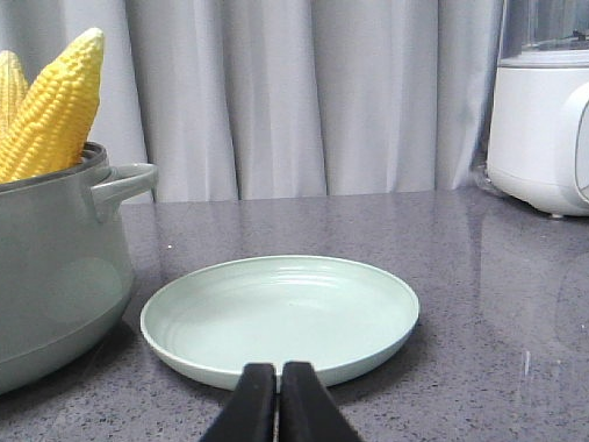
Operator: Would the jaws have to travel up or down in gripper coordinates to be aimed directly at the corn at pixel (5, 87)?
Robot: up
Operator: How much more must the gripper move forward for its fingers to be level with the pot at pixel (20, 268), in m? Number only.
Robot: 0.209
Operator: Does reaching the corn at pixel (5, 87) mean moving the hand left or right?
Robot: left
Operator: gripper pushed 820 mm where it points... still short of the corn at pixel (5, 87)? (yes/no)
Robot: No
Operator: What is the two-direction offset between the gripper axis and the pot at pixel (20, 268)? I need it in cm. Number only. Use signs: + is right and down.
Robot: -14.8, 5.2
